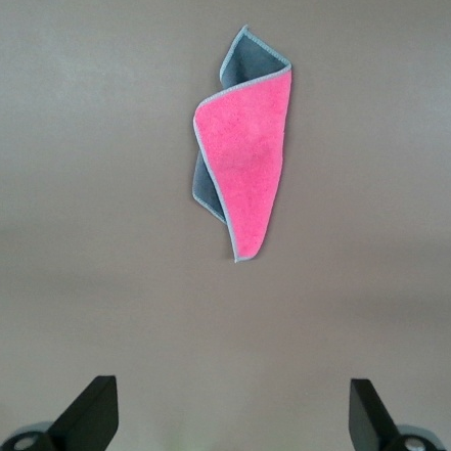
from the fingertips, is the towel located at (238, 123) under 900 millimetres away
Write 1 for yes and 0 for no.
1
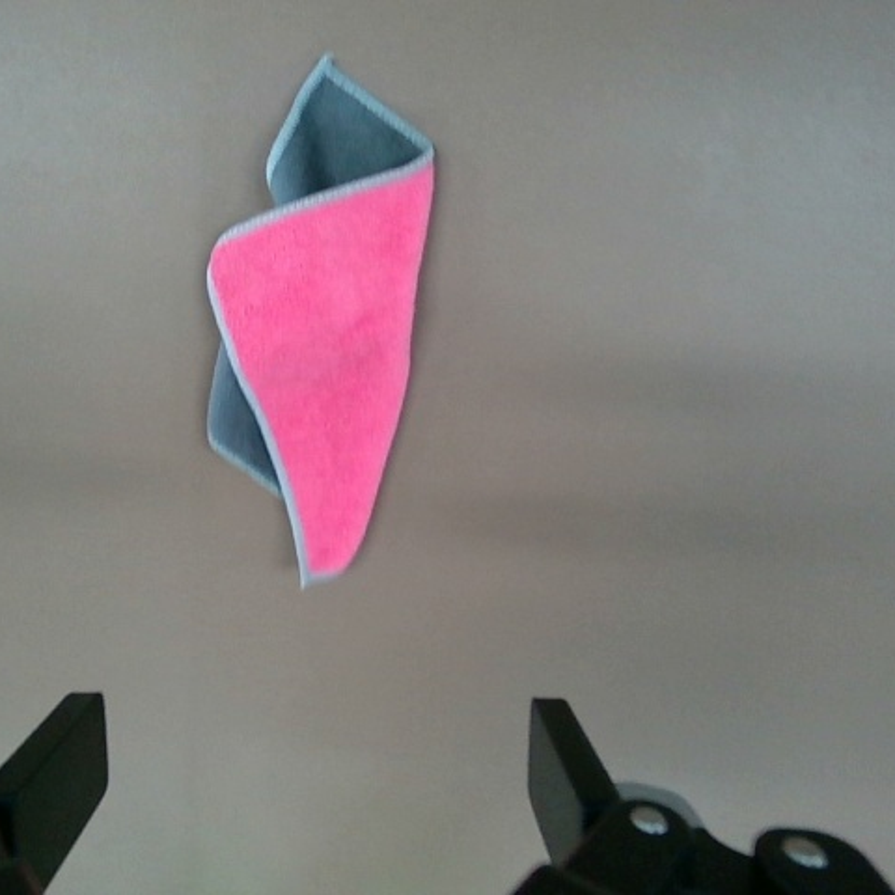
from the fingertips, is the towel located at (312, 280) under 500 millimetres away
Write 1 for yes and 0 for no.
1
